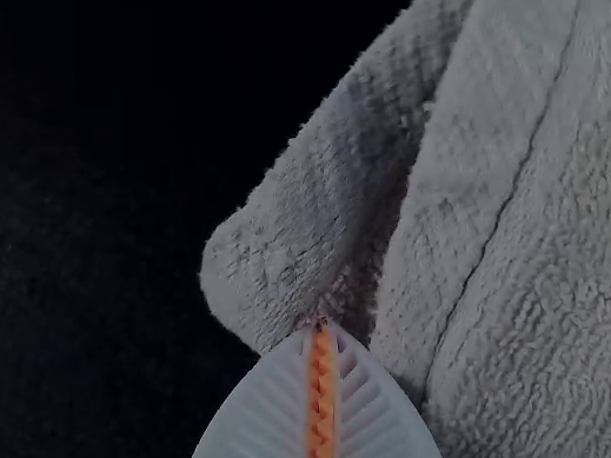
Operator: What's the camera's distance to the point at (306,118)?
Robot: 177 mm
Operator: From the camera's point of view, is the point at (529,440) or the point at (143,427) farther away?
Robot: the point at (143,427)
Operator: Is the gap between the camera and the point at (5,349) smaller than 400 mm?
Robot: yes
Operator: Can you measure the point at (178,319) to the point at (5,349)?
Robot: 84 mm
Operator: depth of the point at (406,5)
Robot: 175 mm
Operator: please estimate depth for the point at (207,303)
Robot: 165 mm
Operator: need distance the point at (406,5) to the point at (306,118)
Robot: 44 mm
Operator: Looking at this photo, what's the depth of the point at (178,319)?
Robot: 175 mm
